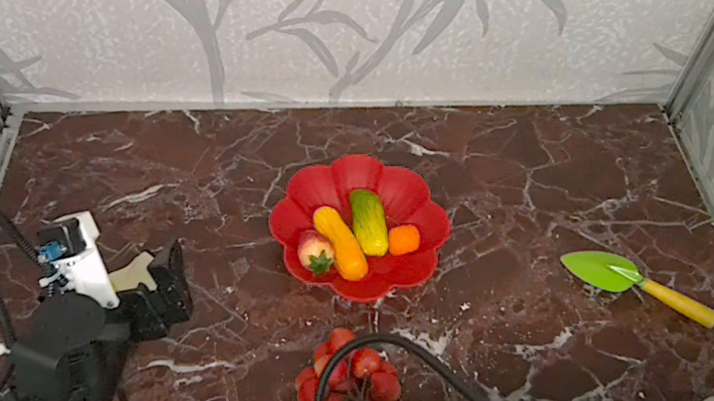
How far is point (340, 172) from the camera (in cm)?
109.9
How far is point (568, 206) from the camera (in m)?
1.112
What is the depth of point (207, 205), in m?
1.114
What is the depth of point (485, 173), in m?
1.151
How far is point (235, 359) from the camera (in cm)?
94.9
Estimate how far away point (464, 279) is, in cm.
102.9
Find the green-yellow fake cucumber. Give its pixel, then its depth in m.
(368, 212), 1.044 m
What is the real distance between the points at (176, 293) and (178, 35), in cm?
59.7
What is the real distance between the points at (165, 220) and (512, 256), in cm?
52.4
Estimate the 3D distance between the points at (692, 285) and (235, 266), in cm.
65.8
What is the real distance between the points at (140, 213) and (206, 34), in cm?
31.0
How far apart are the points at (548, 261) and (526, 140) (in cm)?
24.3
